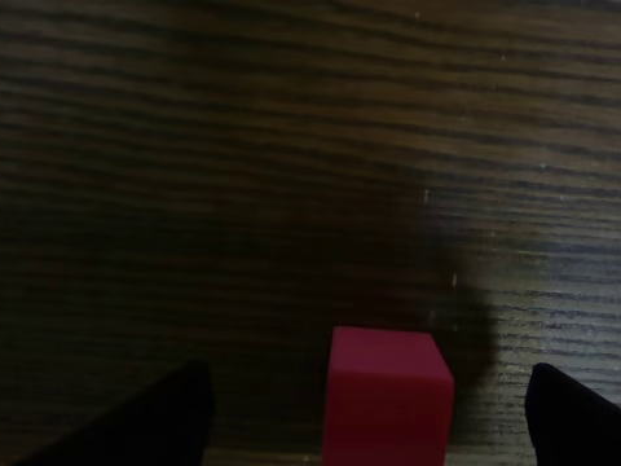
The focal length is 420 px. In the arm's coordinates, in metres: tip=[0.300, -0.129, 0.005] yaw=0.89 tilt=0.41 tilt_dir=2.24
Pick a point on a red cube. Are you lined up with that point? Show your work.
Red cube: pixel (387, 413)
Spot straight below the gripper: (365, 389)
Error right in the image ≈ 0.004 m
Error up in the image ≈ 0.000 m
Image right, in the arm's axes = (cos(yaw), sin(yaw)) = (cos(0.89), sin(0.89)) = (0.629, 0.777)
Image up, in the arm's axes = (-sin(yaw), cos(yaw)) = (-0.777, 0.629)
Move = error right * image right + error up * image up = 0.004 * (0.629, 0.777) + 0.000 * (-0.777, 0.629) = (0.003, 0.003) m
Goal = tip + move = (0.300, -0.129) + (0.003, 0.003) = (0.303, -0.126) m
Length of the move = sqrt(0.003^2 + 0.003^2) = 0.004 m
Lined up (within 0.02 m)? 0.004 < 0.02, so yes
